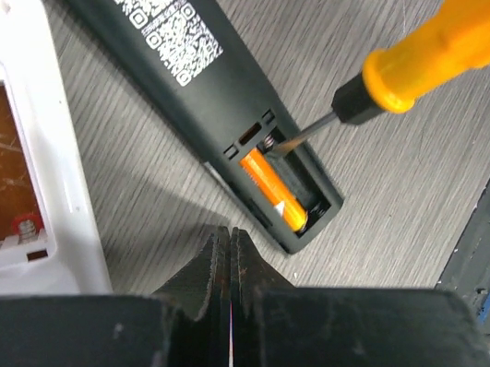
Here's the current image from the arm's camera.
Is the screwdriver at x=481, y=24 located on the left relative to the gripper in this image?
no

